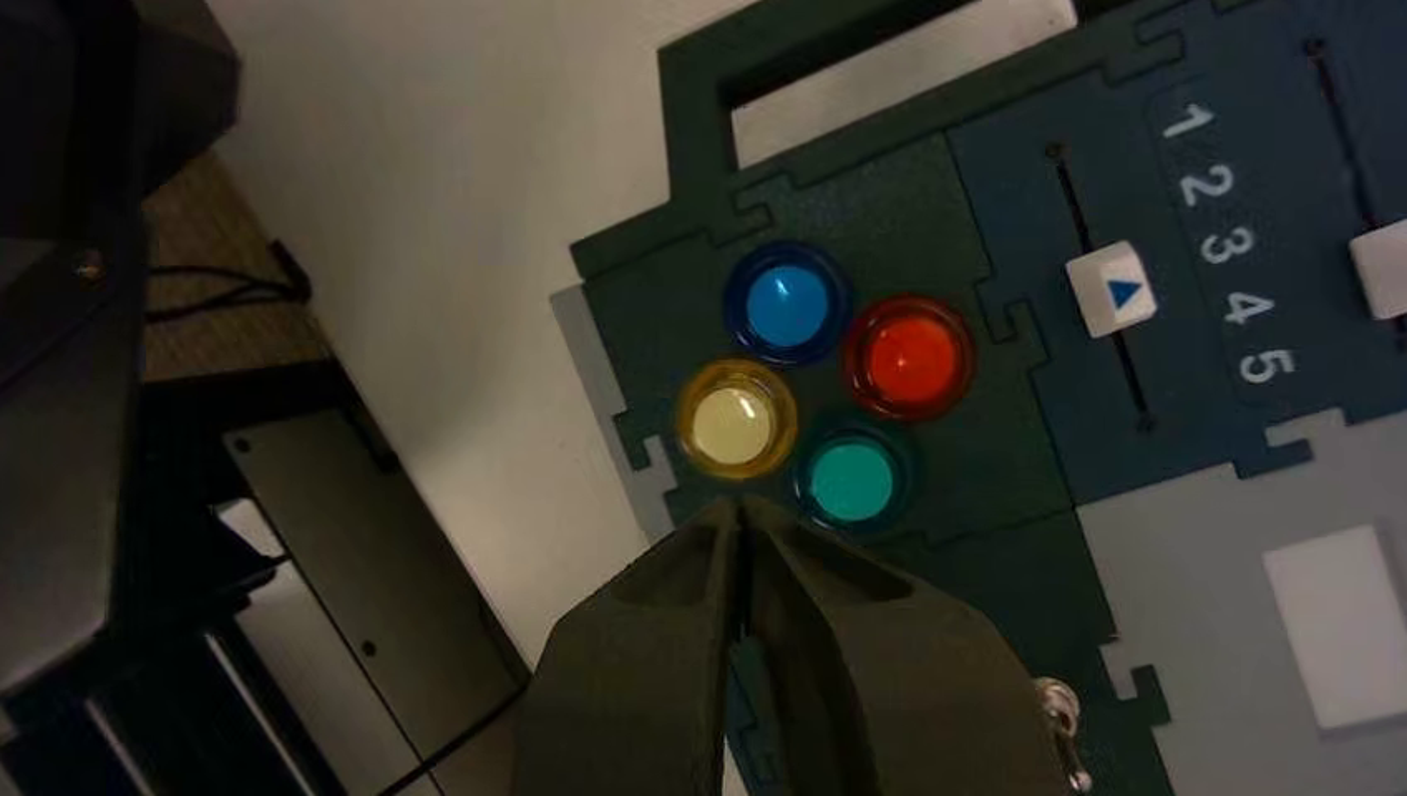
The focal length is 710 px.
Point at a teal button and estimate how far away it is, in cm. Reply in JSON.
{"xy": [851, 480], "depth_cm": 18.3}
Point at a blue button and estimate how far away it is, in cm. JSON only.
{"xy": [787, 307], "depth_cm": 18.1}
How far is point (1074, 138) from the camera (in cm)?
17.0
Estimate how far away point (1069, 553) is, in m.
0.181
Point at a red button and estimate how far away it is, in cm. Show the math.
Pixel: (911, 359)
Edge pixels: (845, 358), (974, 358)
Apparent size = 974 − 845 = 129 px
Actual size ≈ 3.2 cm
Distance = focal length × actual size ÷ apparent size = 710 × 3.2 ÷ 129 = 17.6 cm
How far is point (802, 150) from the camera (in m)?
0.183
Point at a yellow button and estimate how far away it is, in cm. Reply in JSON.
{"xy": [734, 425], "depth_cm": 19.0}
